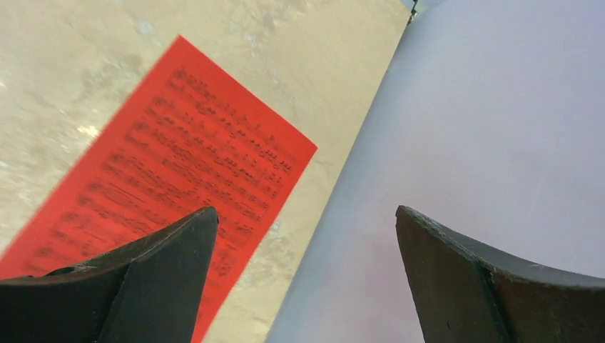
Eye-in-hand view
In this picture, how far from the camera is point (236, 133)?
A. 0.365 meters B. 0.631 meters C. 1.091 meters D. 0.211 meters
A. 0.365 meters

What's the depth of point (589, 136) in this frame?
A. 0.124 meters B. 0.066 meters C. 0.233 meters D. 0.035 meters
C. 0.233 meters

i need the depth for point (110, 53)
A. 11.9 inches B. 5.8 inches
A. 11.9 inches

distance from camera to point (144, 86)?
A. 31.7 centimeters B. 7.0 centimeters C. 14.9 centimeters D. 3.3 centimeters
A. 31.7 centimeters

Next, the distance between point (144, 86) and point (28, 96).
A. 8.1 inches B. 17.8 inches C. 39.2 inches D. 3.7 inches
D. 3.7 inches

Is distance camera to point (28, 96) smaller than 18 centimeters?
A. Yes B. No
B. No

